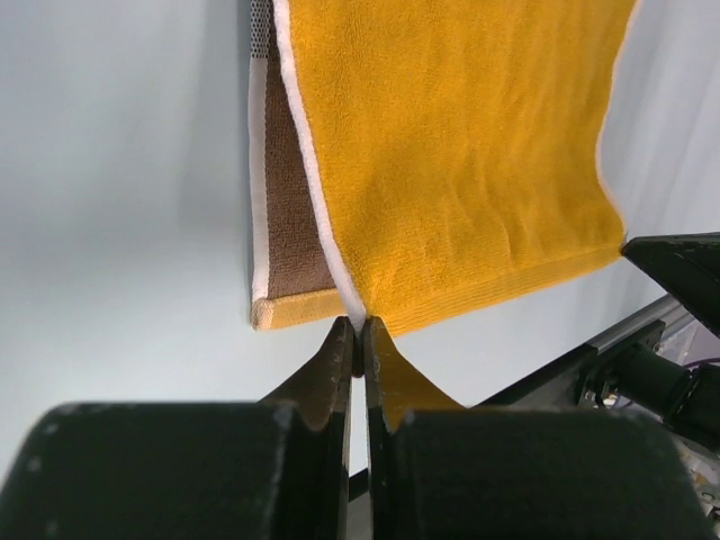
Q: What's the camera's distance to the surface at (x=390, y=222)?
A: 183 millimeters.
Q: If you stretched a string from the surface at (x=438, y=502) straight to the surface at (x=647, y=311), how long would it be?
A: 637 millimeters.
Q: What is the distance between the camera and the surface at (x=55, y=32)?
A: 129 millimeters.
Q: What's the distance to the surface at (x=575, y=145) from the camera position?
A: 280 millimeters.
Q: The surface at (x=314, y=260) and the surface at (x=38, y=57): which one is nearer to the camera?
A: The surface at (x=38, y=57).
